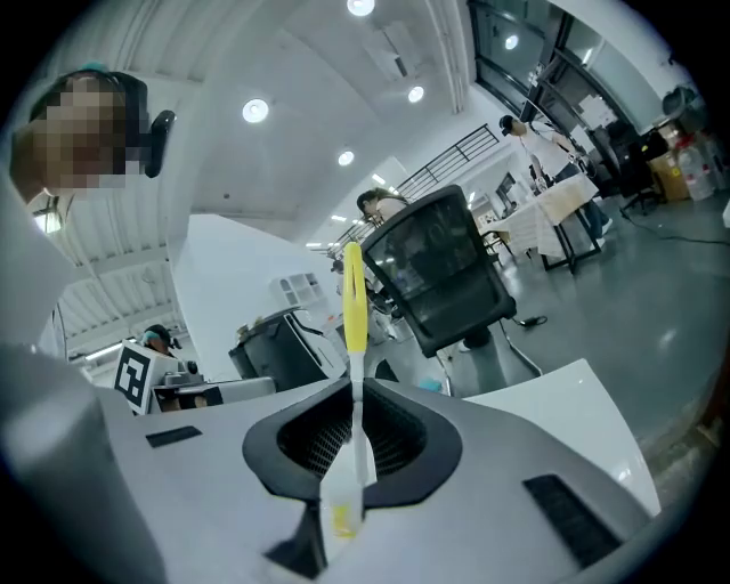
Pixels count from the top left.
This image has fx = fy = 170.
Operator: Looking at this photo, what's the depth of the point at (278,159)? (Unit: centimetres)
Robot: 384.0 cm
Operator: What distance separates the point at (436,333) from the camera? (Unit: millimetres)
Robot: 727 mm
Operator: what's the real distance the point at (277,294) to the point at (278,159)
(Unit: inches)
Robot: 158.2 in
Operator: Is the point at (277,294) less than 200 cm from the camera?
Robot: no
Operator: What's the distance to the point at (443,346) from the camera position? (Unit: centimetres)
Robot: 70.6 cm
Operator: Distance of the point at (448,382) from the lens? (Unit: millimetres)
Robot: 1002 mm
